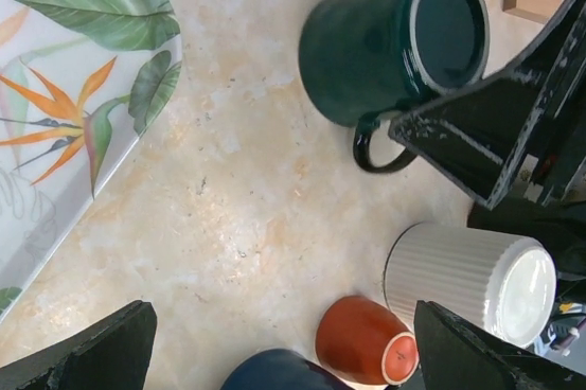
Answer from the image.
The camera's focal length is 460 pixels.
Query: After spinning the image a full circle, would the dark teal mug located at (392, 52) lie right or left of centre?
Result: right
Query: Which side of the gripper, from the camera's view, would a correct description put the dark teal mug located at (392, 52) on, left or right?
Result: right
